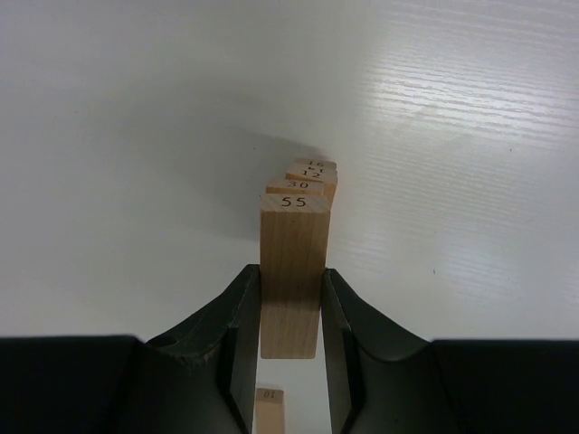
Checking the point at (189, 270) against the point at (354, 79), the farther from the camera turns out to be the point at (189, 270).
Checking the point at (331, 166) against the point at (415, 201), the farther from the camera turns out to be the point at (415, 201).
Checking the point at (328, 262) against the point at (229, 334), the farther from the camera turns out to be the point at (328, 262).
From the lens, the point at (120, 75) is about 22.8 cm away.
